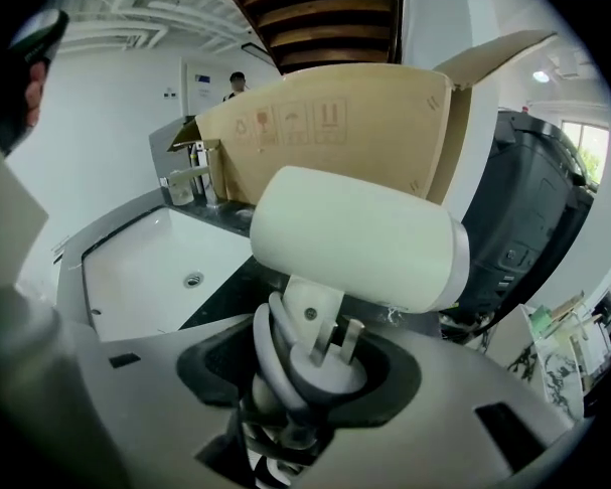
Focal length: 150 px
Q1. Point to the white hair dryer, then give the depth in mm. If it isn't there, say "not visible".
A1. column 356, row 241, 65mm

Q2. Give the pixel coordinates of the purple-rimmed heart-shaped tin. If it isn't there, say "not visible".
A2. not visible

